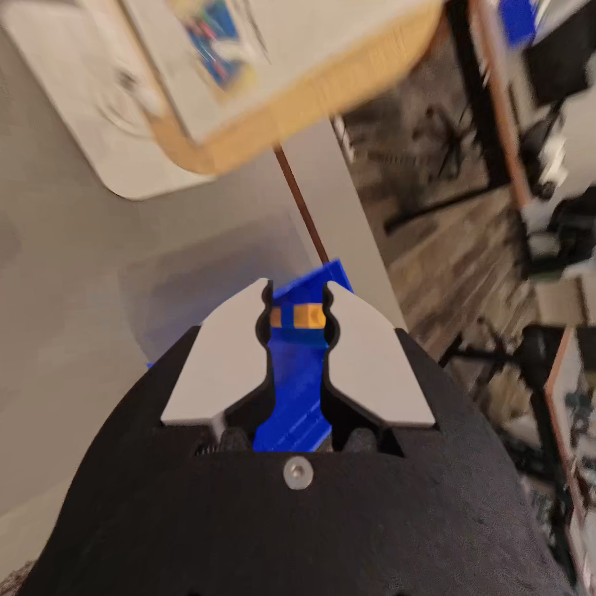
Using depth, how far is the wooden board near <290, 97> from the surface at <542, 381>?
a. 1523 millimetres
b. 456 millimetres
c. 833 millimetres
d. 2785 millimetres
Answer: d
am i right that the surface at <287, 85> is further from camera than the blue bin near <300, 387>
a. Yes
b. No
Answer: b
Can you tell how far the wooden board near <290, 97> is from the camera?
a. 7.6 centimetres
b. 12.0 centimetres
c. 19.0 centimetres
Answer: c
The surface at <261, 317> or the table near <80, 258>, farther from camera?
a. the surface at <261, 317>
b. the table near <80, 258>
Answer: b
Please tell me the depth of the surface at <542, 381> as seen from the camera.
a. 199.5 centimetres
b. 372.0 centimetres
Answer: a
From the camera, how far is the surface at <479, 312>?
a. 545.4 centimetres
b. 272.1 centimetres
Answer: b
